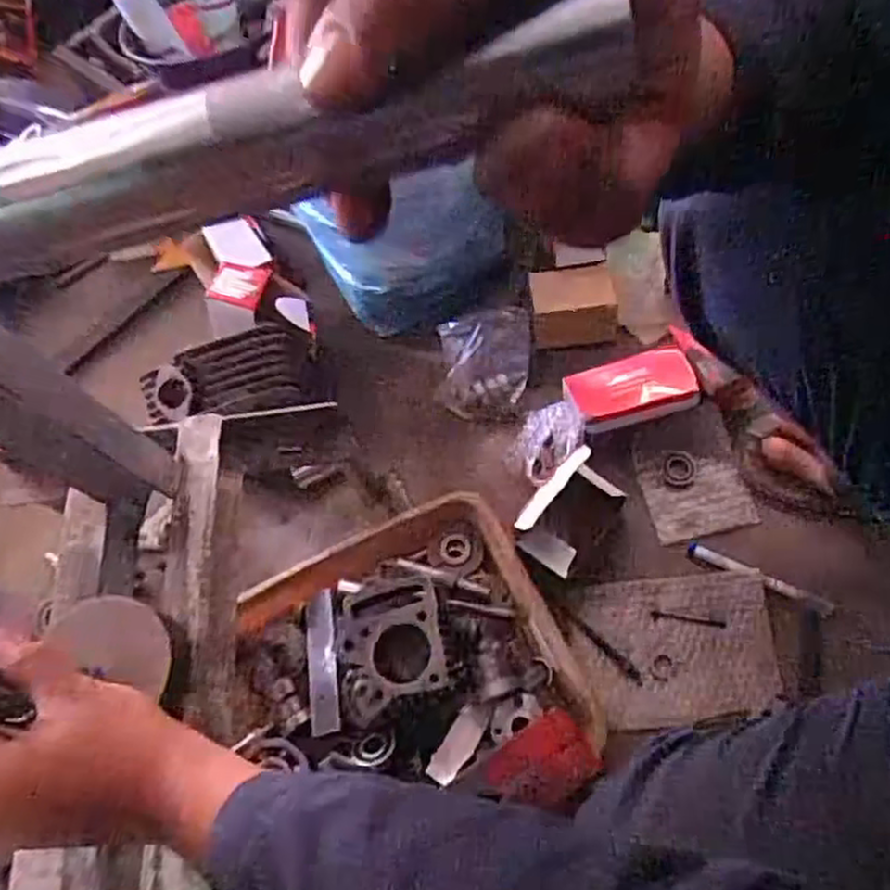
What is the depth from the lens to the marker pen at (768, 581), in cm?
70.2
